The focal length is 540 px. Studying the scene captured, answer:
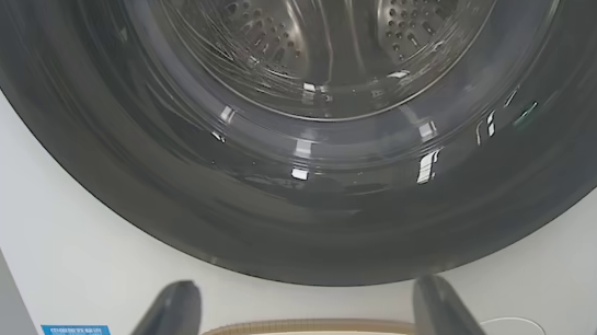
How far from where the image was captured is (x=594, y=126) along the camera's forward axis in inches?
14.68

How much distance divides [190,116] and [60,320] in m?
0.25

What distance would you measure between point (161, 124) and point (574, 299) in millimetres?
419

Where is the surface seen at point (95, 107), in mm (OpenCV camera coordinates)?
(-138, -40, 378)

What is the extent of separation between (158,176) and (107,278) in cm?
14.2

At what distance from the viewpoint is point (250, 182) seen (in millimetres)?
413

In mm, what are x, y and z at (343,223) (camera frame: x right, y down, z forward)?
(34, 45, 421)

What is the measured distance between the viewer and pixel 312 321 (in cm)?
52.1

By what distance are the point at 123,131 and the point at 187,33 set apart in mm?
87

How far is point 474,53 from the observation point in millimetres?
421

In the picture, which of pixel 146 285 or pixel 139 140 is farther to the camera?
pixel 146 285

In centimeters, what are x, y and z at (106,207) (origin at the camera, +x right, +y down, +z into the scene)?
(-15.6, 3.3, 44.7)

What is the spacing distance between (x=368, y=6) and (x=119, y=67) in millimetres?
190

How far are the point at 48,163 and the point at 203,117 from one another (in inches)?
4.95

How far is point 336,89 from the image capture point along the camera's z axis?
1.472 ft

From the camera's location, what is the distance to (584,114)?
0.37 meters

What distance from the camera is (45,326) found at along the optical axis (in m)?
0.52

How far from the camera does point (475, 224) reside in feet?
1.36

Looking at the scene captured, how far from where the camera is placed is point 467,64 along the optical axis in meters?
0.42
